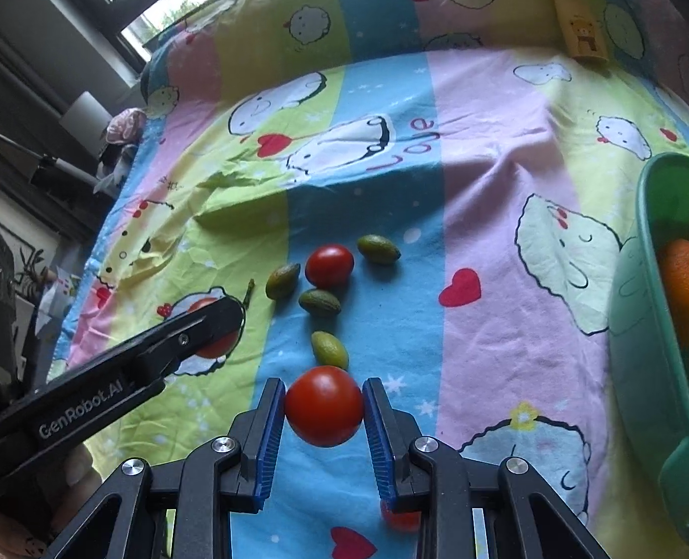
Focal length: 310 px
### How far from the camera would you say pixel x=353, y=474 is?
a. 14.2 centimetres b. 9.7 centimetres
a

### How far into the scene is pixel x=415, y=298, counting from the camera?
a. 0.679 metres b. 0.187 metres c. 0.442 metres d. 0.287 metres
b

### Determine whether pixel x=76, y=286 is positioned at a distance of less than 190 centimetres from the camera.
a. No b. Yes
b

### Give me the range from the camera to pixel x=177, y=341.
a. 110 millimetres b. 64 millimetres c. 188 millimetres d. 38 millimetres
a

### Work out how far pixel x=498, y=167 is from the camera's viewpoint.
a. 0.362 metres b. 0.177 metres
b

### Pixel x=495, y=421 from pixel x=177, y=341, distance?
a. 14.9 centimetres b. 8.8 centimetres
a

